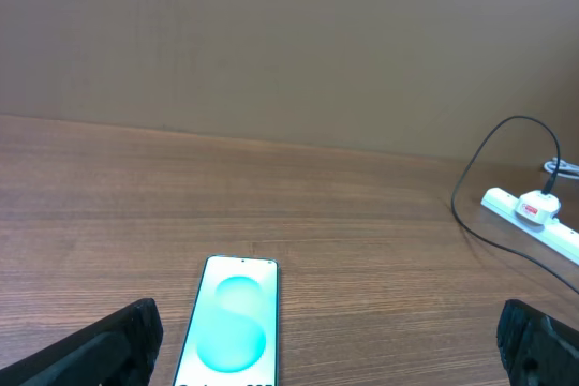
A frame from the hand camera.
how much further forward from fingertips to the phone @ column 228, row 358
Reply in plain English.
Along where the gripper points, the separation between its tips and the phone @ column 228, row 358 is 10.2 cm.

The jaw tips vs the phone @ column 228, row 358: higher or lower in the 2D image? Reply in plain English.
The jaw tips are higher in the 2D image.

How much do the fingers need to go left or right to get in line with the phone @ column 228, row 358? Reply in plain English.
Lining my fingers up with the phone @ column 228, row 358 takes a sideways move of 7.6 cm left.

